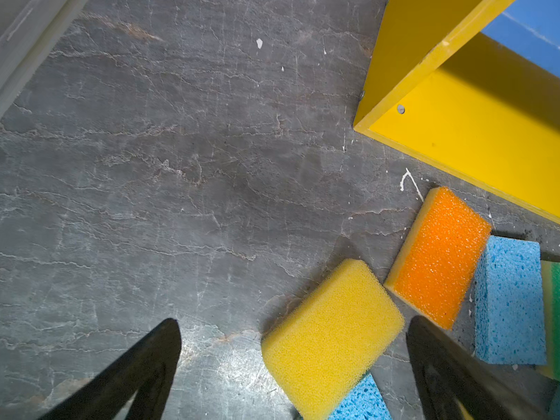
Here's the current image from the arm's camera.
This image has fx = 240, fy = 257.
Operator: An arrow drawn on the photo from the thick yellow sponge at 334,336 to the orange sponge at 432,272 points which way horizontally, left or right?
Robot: right
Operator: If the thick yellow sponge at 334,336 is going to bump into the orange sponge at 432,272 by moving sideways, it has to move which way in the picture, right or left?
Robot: right
